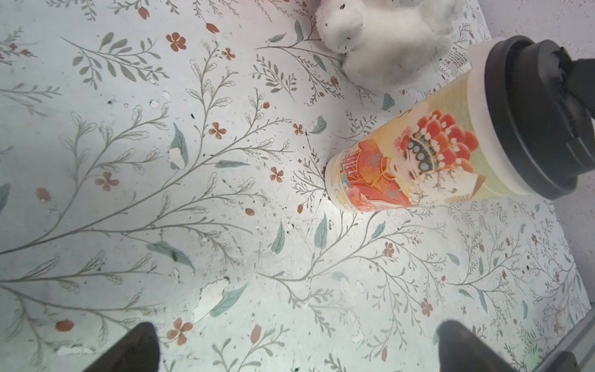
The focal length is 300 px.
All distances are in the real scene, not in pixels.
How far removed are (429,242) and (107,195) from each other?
1.058ft

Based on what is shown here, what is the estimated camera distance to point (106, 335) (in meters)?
0.18

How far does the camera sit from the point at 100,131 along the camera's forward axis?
204mm

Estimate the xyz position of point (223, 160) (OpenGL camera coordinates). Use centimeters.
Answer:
(-6.0, 2.0, -24.4)

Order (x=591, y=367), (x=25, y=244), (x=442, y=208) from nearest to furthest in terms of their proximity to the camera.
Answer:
(x=25, y=244) < (x=442, y=208) < (x=591, y=367)

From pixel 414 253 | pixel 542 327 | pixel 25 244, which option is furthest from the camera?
pixel 542 327

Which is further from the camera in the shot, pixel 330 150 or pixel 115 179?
pixel 330 150

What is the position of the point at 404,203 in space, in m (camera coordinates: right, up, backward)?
(0.082, -0.012, -0.227)

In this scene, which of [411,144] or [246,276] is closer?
[411,144]

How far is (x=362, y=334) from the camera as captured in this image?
0.27 meters

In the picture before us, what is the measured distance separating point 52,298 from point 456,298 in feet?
1.22

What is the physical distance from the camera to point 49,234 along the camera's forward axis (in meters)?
0.18

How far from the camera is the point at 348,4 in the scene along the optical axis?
26.9cm

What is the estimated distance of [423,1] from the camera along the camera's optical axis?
0.878 feet

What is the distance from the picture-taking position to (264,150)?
0.27 m

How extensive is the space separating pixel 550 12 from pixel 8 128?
89.5 cm

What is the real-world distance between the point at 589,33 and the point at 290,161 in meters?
0.71

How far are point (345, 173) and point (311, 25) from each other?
7.17 inches

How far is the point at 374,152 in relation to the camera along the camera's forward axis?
0.23 m

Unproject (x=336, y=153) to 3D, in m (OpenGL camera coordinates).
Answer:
(0.040, 0.032, -0.309)

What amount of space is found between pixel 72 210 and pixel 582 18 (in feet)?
2.86

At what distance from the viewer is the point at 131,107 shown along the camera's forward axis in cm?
21.8

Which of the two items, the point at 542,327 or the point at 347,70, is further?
the point at 542,327
